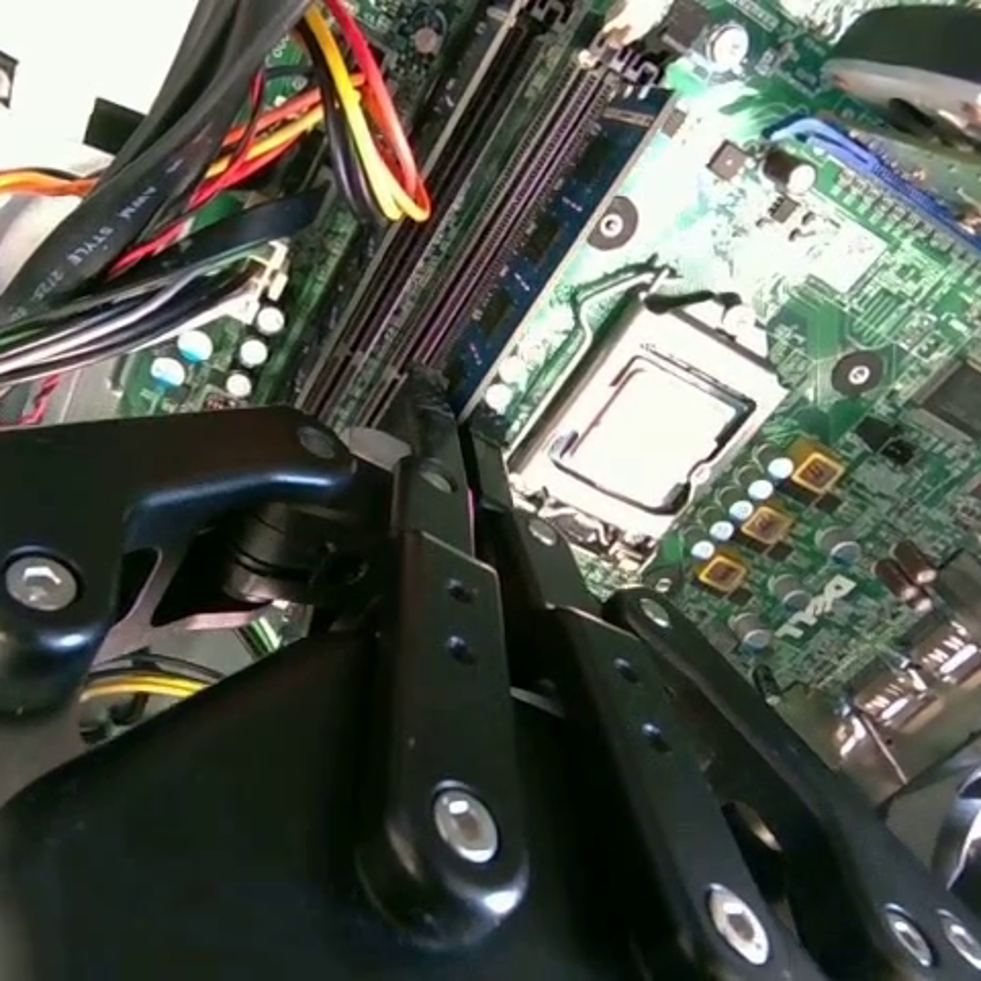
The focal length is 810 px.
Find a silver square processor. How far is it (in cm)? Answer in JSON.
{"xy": [665, 397], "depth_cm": 19.2}
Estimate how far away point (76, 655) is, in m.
0.069
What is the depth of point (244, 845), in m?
0.062
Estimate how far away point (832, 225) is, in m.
0.174
